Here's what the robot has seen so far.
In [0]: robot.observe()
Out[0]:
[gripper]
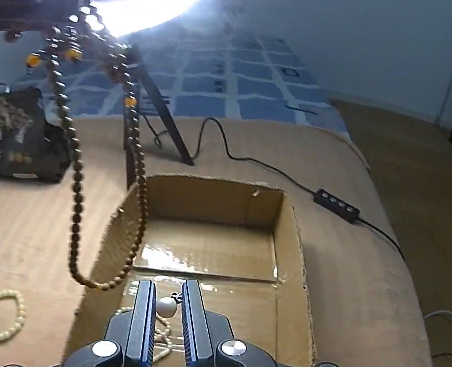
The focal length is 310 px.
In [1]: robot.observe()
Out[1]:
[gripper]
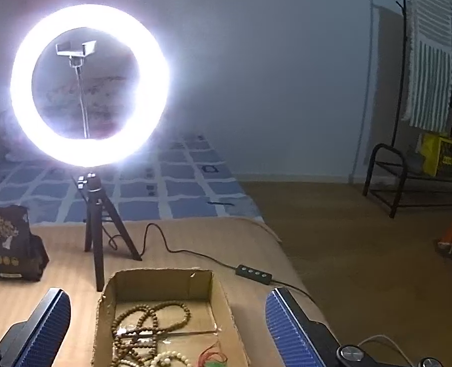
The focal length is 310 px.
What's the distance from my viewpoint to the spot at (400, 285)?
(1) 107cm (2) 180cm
1
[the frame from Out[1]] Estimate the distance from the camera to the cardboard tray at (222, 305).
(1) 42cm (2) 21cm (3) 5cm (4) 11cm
1
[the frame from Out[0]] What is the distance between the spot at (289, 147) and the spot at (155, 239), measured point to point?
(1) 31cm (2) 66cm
1
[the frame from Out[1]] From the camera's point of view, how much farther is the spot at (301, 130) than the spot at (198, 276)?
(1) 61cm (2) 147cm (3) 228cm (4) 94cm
2
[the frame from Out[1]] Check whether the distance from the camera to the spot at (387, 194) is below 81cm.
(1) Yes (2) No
2
